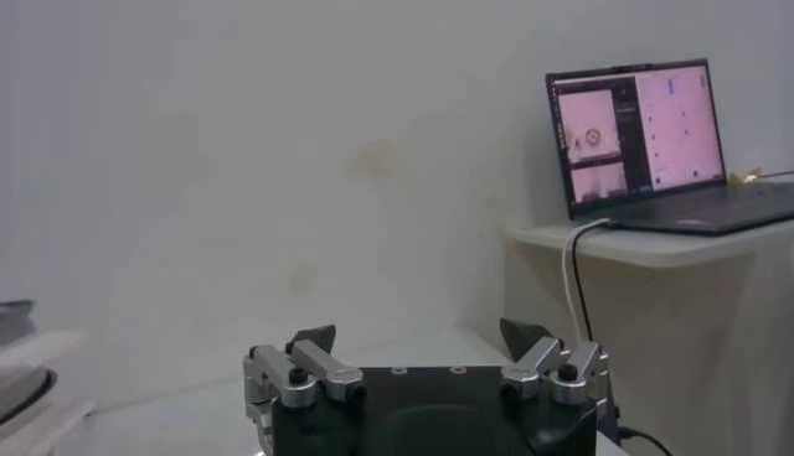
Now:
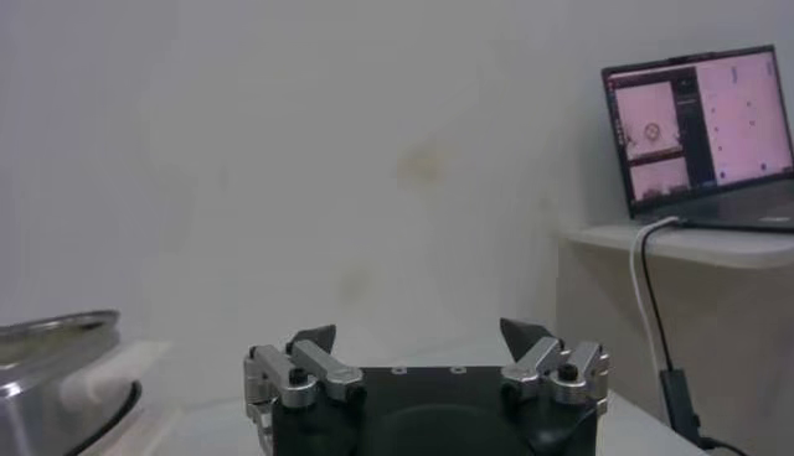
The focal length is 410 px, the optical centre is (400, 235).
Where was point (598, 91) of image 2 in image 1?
[542, 95]
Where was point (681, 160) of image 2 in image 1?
[620, 165]
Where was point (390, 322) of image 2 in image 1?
[336, 318]
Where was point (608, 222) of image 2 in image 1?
[549, 223]
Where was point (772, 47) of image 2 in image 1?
[705, 61]
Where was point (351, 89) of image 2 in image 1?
[300, 86]
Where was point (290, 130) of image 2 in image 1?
[237, 124]
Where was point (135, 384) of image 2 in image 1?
[51, 375]
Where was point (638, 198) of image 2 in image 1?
[578, 200]
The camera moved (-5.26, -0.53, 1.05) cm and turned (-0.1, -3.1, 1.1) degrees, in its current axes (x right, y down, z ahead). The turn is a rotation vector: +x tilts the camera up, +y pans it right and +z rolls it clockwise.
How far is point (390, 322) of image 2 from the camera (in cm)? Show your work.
Match in image 1: (336, 318)
Lens distortion: small
With the camera's turn undone = (336, 318) rotated by (0.1, 3.1, -1.1) degrees = (360, 318)
Disparity in x = 360 − 390 = -30 px
Pixels from centre = 360 − 400 = -40 px
Depth = (focal length × move right − pixels from centre × move ahead) ÷ disparity = (410 × (-5.26) − (-40) × 1.05) ÷ (-30) = (-2156.6 − (-42)) ÷ (-30) = -2114.6 ÷ (-30) = 70.5 cm
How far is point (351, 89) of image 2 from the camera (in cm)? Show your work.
Match in image 1: (300, 86)
Lens distortion: small
With the camera's turn undone = (300, 86) rotated by (0.1, 3.1, -1.1) degrees = (320, 89)
Disparity in x = 320 − 351 = -31 px
Pixels from centre = 320 − 400 = -80 px
Depth = (focal length × move right − pixels from centre × move ahead) ÷ disparity = (410 × (-5.26) − (-80) × 1.05) ÷ (-31) = (-2156.6 − (-84)) ÷ (-31) = -2072.6 ÷ (-31) = 66.9 cm
